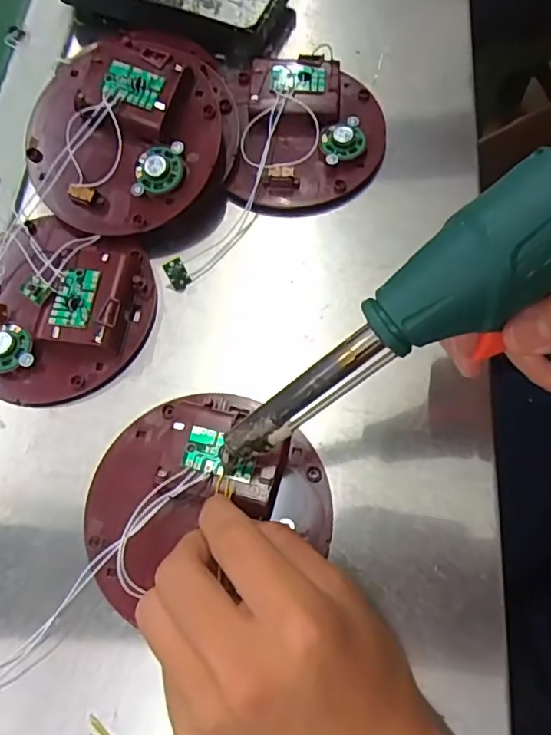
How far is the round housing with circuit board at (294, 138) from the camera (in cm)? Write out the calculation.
Edge pixels: (306, 55), (306, 215)
Real span ≈ 10.4 cm
Apparent span = 215 - 55 = 160 px
Focal length ≈ 560 px
Depth = focal length · real span / apparent span = 560 · 10.4 / 160 = 36.4 cm
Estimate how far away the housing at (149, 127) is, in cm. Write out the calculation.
Edge pixels: (125, 34), (124, 236)
Real span ≈ 12.4 cm
Apparent span = √((125 - 124)² + (236 - 34)²) = 202 px
Depth = focal length · real span / apparent span = 560 · 12.4 / 202 = 34.4 cm
